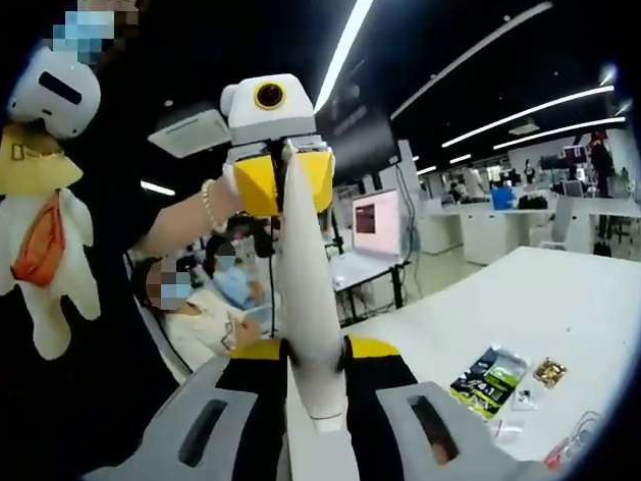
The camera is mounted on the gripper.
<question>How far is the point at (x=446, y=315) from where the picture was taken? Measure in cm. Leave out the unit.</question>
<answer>50.6</answer>
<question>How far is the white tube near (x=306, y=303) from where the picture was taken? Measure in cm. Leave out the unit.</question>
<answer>9.0</answer>
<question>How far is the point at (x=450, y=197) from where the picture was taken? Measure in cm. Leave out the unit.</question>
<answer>390.2</answer>
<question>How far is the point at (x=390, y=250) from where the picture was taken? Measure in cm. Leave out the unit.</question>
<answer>72.3</answer>
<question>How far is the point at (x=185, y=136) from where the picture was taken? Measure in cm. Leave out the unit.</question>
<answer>206.8</answer>
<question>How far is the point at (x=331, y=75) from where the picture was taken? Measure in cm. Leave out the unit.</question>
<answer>184.1</answer>
